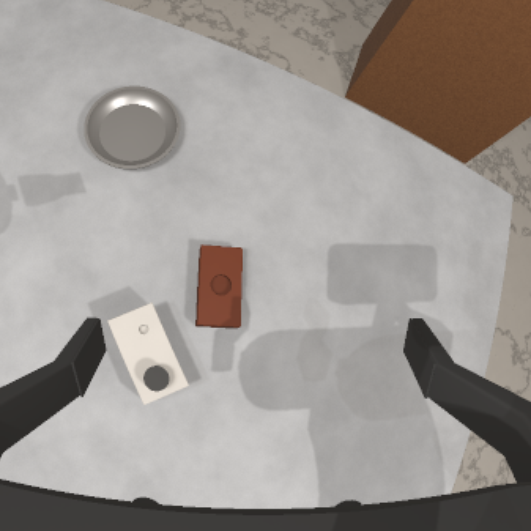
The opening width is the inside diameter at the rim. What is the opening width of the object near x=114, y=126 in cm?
8.8
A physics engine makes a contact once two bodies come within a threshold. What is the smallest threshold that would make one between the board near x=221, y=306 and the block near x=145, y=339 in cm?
2.8
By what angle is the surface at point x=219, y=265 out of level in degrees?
1
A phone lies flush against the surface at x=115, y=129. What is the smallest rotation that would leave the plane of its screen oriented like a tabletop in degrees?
0
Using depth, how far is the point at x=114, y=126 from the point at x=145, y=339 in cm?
21.4
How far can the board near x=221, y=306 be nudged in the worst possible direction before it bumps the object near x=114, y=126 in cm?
9.0
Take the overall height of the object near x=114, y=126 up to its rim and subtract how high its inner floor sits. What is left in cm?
1.3
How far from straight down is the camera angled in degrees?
19
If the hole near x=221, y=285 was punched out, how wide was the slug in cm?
1.9
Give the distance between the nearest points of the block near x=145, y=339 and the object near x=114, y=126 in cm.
12.7
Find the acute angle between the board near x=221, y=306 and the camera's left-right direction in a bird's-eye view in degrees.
89
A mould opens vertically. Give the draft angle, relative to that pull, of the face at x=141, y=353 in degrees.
90
